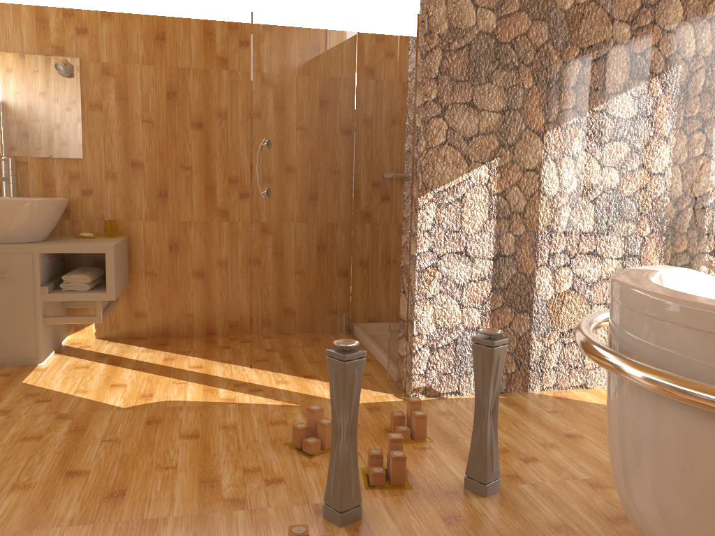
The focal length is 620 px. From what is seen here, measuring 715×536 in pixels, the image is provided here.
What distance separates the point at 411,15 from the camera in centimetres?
242

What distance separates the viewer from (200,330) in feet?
11.7

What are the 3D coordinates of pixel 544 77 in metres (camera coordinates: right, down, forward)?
(0.76, -0.77, 2.50)

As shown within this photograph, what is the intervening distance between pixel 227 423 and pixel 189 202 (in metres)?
1.58

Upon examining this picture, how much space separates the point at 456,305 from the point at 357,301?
128 centimetres

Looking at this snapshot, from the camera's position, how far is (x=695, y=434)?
108 cm

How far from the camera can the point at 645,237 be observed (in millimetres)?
2707

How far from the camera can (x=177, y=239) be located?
347 centimetres

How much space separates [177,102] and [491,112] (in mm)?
1785

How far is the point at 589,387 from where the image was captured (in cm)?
274

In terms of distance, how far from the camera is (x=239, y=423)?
2278mm

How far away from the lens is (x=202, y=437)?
215 centimetres

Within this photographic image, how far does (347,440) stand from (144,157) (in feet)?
7.71

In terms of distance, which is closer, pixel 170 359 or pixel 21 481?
pixel 21 481

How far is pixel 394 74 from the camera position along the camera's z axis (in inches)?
143

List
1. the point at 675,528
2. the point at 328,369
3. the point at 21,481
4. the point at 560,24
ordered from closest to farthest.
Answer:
1. the point at 675,528
2. the point at 328,369
3. the point at 21,481
4. the point at 560,24

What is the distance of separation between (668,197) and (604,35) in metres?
0.75

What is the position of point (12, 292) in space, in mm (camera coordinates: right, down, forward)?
(-1590, 114, 2856)

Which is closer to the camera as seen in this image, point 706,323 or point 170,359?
point 706,323

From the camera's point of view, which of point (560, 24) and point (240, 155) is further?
point (240, 155)

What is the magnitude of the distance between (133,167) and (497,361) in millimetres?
2429

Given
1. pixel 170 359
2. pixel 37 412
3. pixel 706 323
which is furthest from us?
pixel 170 359

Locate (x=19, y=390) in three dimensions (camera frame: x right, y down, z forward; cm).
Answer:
(-140, 51, 257)
